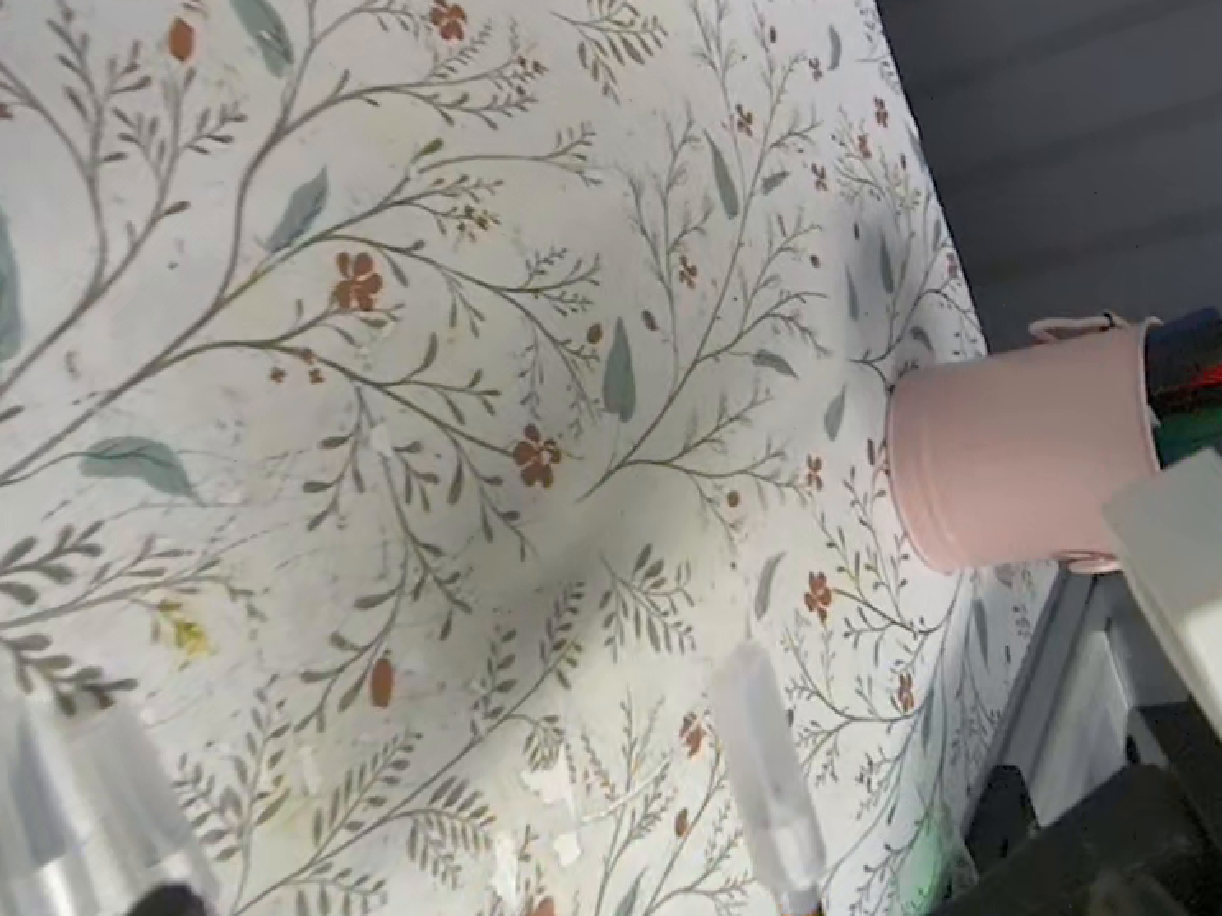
**Question:** If the cap at (763, 788) were pushed sideways until it fit snugly against the pink cup, which way would it travel in the photo, right or left? Answer in JSON.
**Answer:** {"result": "right"}

**Question:** Which horizontal direction in the image must a gripper holding the cap at (763, 788) go to deliver it to the pink cup, left or right? Answer in JSON.
**Answer:** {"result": "right"}

**Question:** In a depth visualization where nearer surfaces are drawn brighter, which would appear brighter, the pink cup or the cap at (763, 788)? Answer in JSON.
**Answer:** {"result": "the cap"}

